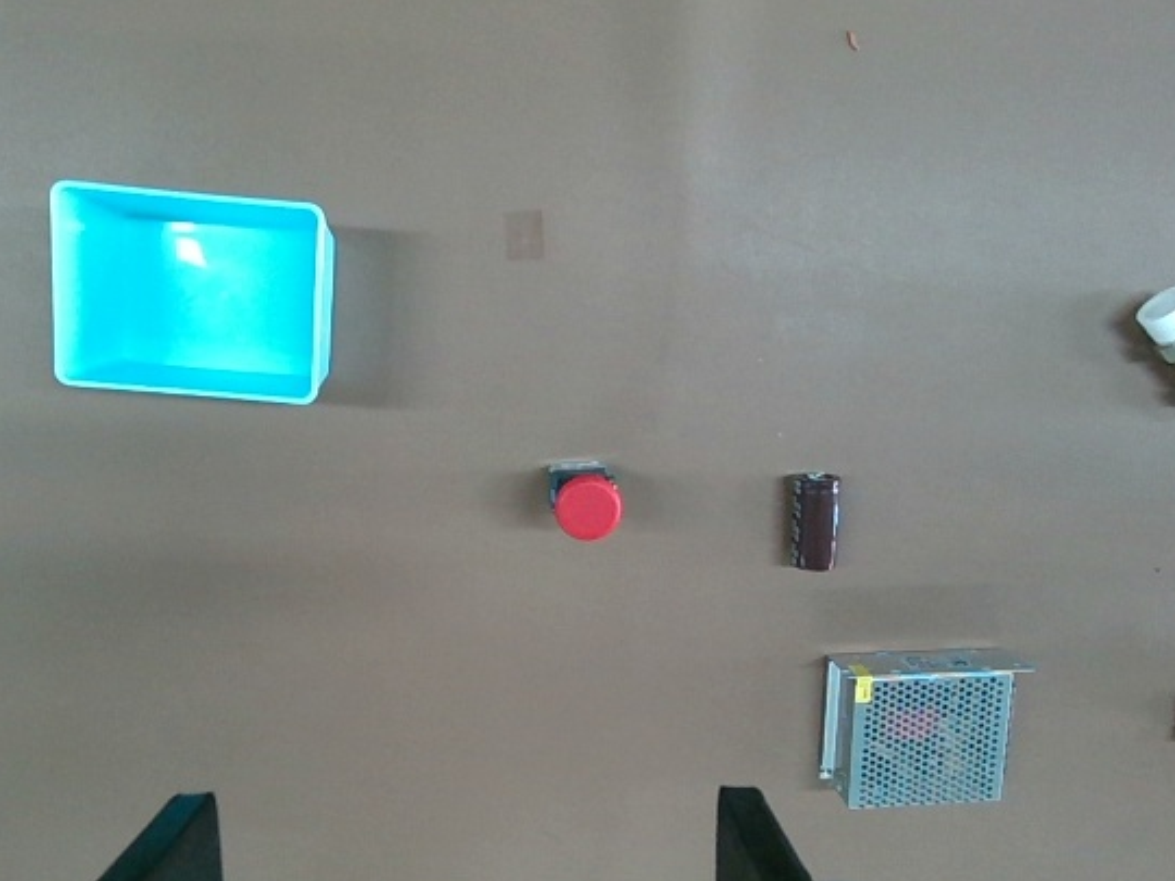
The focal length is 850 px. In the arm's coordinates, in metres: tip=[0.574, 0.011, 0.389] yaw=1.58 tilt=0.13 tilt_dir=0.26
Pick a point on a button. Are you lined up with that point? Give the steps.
Button: pixel (584, 505)
Where the gripper would land: (491, 458)
Gap right in the picture ≈ 0.055 m
Gap up in the picture ≈ -0.017 m
Picture right, in the arm's axes = (cos(yaw), sin(yaw)) = (cos(1.58), sin(1.58)) = (-0.009, 1.000)
Picture up, in the arm's axes = (-sin(yaw), cos(yaw)) = (-1.000, -0.009)
Move = gap right * picture right + gap up * picture up = 0.055 * (-0.009, 1.000) + (-0.017) * (-1.000, -0.009) = (0.017, 0.055) m
Target = tip + move = (0.574, 0.011) + (0.017, 0.055) = (0.591, 0.066) m
Length of the move = sqrt(0.017^2 + 0.055^2) = 0.058 m
Lined up (within 0.02 m)? 0.058 >= 0.02, so no
